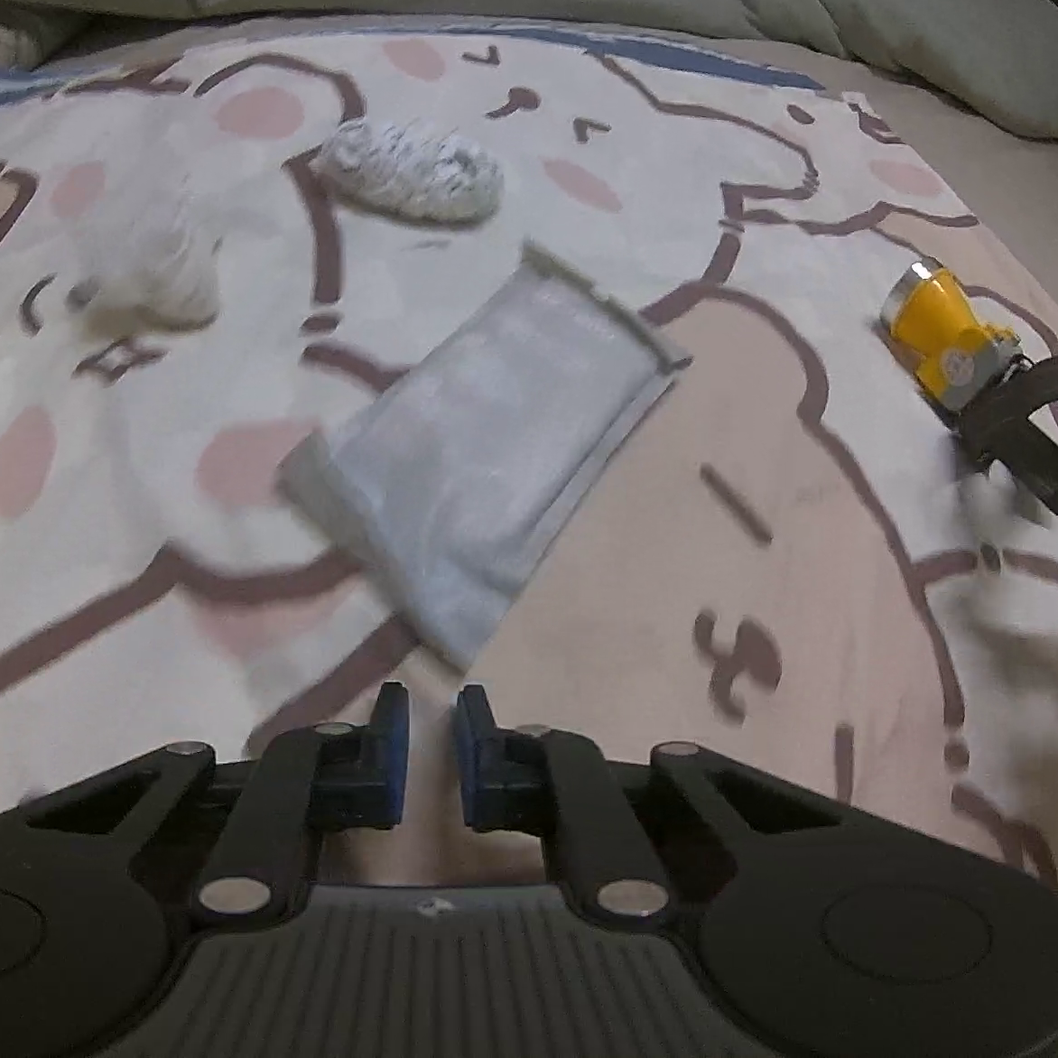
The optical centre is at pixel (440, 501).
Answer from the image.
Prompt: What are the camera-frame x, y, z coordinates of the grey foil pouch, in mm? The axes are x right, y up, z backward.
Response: (18, 35, -215)

